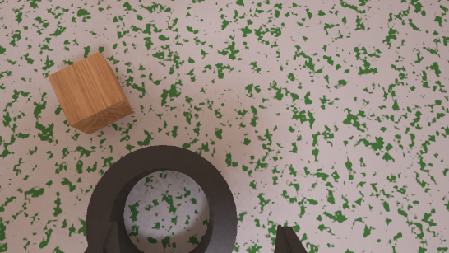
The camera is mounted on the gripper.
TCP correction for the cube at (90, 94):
left 8.5 centimetres and up 2.1 centimetres
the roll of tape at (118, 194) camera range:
22.6 centimetres
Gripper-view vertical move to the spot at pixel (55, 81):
up
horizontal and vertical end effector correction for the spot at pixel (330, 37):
right 13.2 centimetres and up 5.7 centimetres
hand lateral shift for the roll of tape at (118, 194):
left 5.9 centimetres
